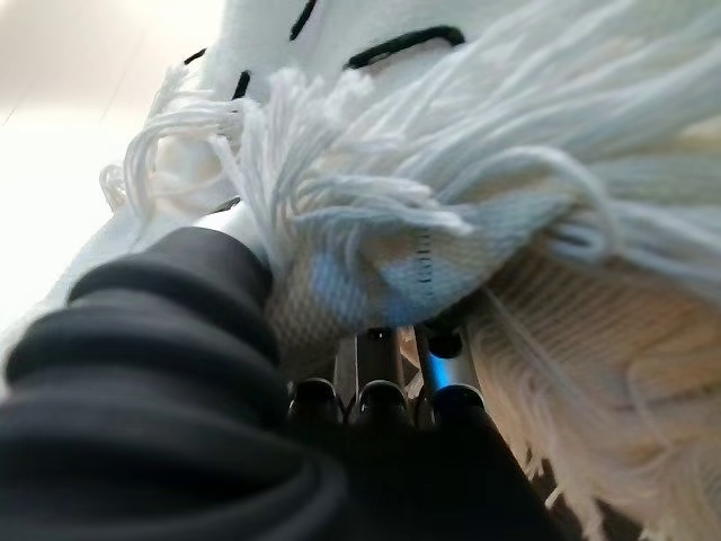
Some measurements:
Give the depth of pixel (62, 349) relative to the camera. 1.7 inches
